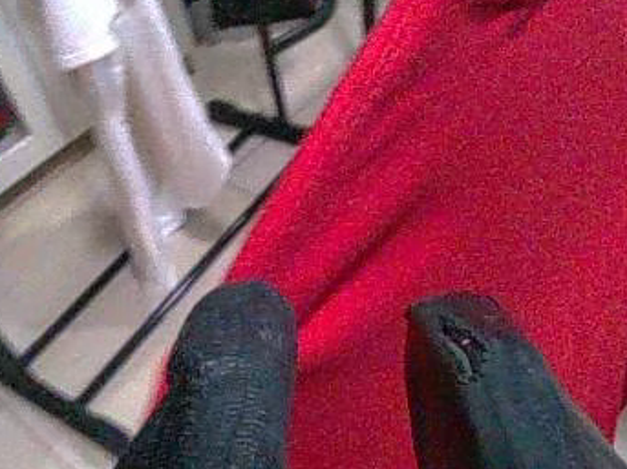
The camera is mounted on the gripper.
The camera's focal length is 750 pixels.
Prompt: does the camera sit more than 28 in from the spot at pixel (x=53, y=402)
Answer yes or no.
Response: Yes.

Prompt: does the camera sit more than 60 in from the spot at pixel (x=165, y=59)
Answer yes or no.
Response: No.

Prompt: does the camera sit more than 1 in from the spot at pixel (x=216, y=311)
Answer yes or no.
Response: Yes.

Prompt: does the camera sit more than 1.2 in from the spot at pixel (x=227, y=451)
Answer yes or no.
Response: Yes.

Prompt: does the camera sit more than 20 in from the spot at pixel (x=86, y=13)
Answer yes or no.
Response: Yes.

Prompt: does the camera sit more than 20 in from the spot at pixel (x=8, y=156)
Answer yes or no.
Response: Yes.

